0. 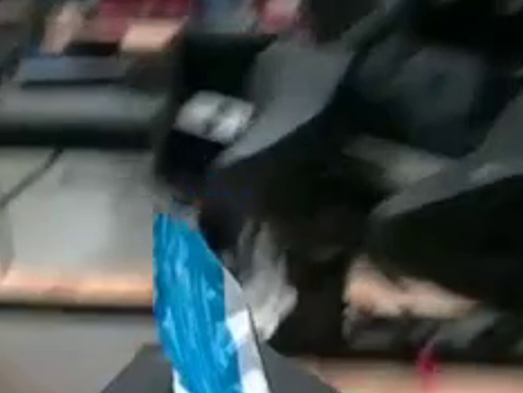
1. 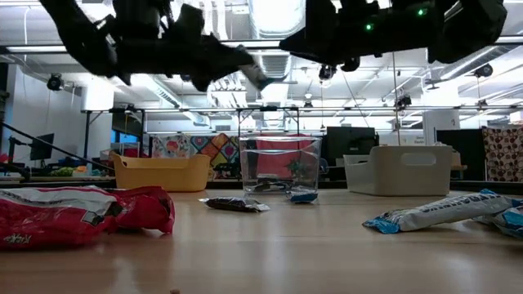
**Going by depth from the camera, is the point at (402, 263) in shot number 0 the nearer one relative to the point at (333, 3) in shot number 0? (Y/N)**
Y

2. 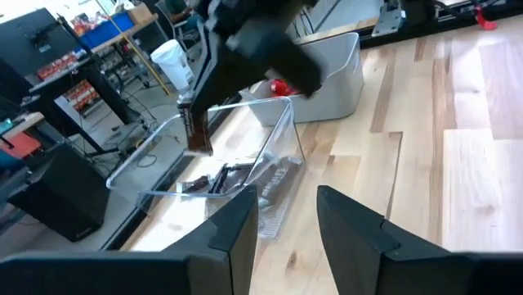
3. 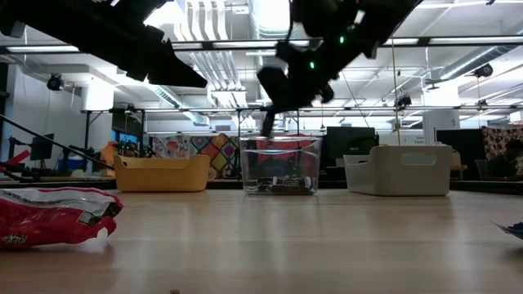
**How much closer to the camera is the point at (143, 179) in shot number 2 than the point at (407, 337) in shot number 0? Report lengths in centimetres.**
20 cm

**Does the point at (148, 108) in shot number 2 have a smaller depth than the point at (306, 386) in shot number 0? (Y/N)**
N

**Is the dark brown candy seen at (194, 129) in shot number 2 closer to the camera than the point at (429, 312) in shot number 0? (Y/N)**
Y

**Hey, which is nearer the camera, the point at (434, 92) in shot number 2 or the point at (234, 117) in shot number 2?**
The point at (434, 92) in shot number 2

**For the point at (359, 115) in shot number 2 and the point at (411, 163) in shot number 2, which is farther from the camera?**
The point at (359, 115) in shot number 2

